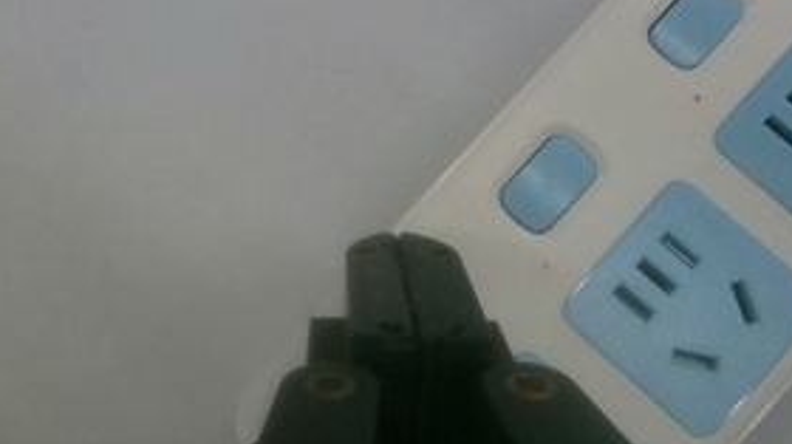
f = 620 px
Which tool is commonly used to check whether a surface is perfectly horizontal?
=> A spirit level
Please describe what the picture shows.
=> The picture shows a dark gripper with its jaws closed above a white power strip with blue switches and sockets, which rests on a plain grey surface.
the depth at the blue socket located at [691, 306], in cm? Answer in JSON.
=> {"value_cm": 10.9}
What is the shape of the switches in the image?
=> The switches are rectangular with rounded corners.
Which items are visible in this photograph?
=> Power strip, gripper jaws, plain grey surface
